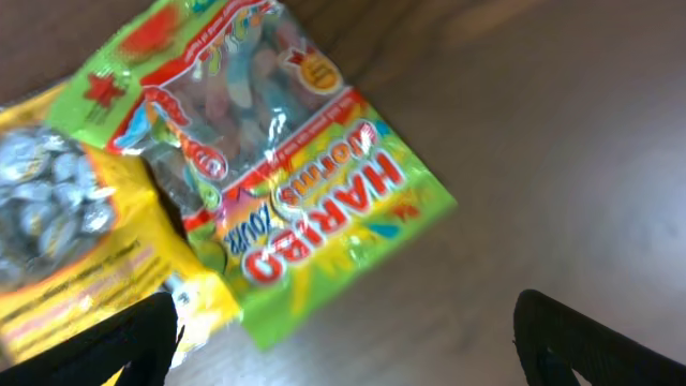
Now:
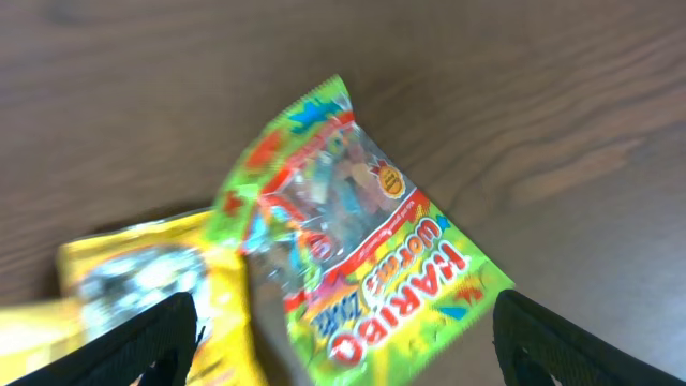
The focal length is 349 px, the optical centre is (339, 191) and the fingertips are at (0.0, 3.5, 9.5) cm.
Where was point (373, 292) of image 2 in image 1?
[288, 203]
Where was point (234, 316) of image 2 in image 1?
[136, 195]
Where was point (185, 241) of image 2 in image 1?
[45, 123]
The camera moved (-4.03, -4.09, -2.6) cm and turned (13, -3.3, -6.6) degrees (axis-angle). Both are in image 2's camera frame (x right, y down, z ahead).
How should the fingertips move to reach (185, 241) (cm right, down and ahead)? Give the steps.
Match in image 1: (45, 123)
Lens distortion: small
Corrected for the turn = (45, 123) rotated by (-13, 3.3, 6.6) degrees = (90, 174)
Disparity in x = 90 - 185 = -95 px
Pixels from centre = 90 - 339 = -249 px
Depth = (focal length * move right - pixels from centre * move ahead) / disparity = (349 * (-4.03) - (-249) * (-2.6)) / (-95) = (-1406.47 - 647.4) / (-95) = -2053.87 / (-95) = 21.6 cm
Right of the camera = (x - centre x) * depth / focal length = (185 - 339) * 21.6 / 349 = -9.5 cm
Down from the camera = (y - centre y) * depth / focal length = (241 - 191) * 21.6 / 349 = 3.1 cm
Offset = (right, down, depth) - fingertips = (-9.5, 3.1, 21.6) - (0.0, 3.5, 9.5) = (-9.5, -0.4, 12.1) cm
Would closing now pinch that exact spot? no
